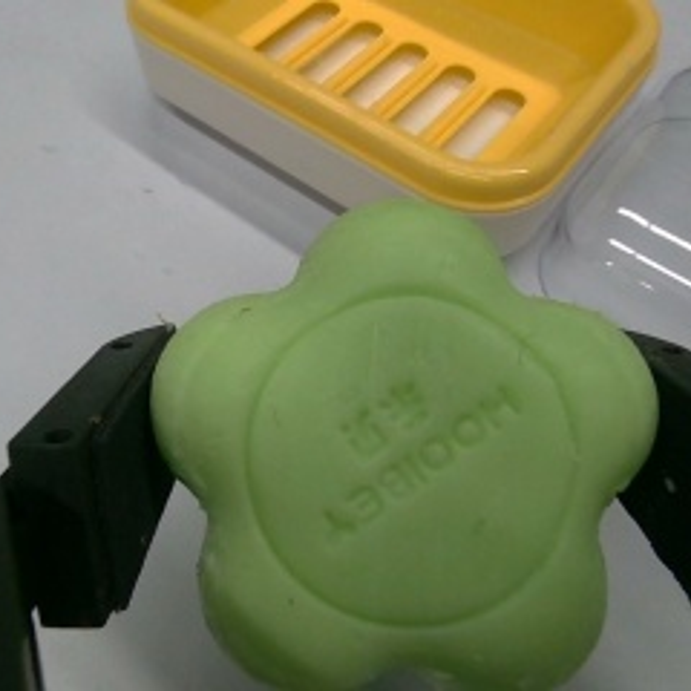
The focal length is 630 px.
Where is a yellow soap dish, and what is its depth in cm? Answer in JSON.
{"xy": [441, 102], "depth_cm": 18.9}
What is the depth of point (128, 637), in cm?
12.2
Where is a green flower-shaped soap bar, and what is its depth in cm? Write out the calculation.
Pixel: (404, 410)
Endpoints: (163, 448), (649, 442)
Span in pixels = √((649 − 163)² + (448 − 442)²) = 486 px
Actual span ≈ 5.5 cm
Depth = focal length × actual span ÷ span in pixels = 630 × 5.5 ÷ 486 = 7.1 cm
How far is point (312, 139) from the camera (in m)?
0.153
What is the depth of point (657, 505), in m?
0.081
